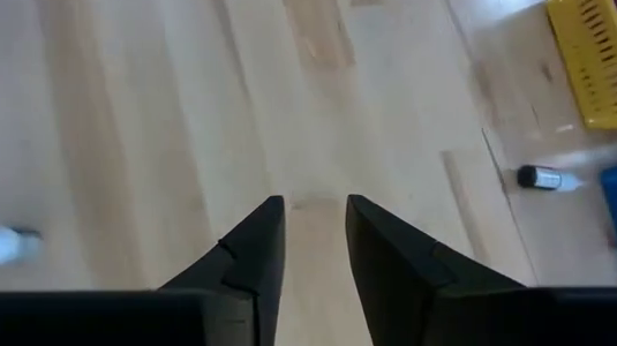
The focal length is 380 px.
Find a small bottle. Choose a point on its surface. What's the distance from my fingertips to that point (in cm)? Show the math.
Where the fingertips would meet: at (323, 216), depth ≈ 10.9 cm
Small bottle: at (536, 177), depth ≈ 27.9 cm
Ahead = object depth − fingertip depth = 27.9 − 10.9 = 17.0 cm
Right of the fingertips ≈ 17.6 cm
Down from the fingertips ≈ 0.0 cm
Distance = √(ahead² + right² + down²) = √(17.0² + 17.6² + 0.0²) = 24.5 cm
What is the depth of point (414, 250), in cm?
7.0
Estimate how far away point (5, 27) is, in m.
0.243
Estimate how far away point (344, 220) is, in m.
0.260
